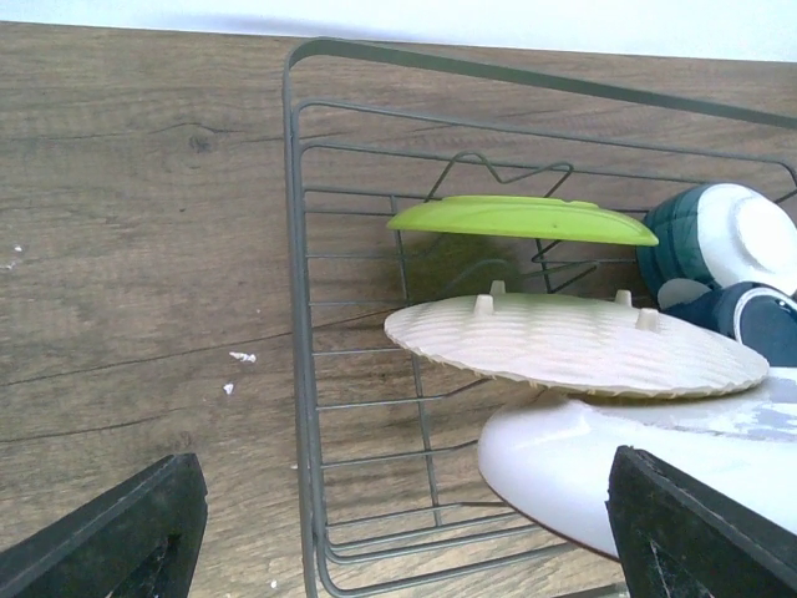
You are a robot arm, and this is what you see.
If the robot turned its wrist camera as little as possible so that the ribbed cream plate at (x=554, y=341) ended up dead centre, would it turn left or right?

Right.

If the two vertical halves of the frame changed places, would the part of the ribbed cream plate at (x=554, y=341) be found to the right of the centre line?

No.

